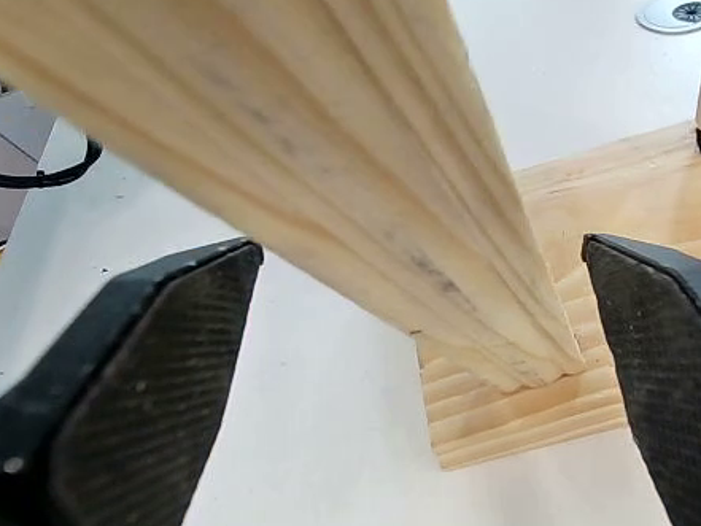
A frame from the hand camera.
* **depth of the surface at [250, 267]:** 95 millimetres
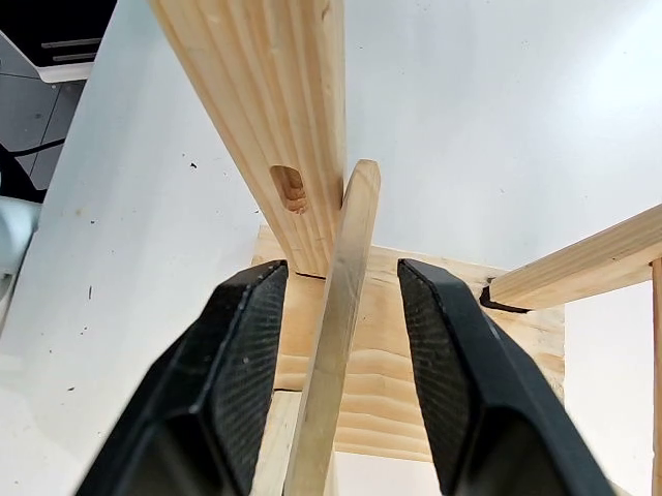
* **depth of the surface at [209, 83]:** 74 millimetres
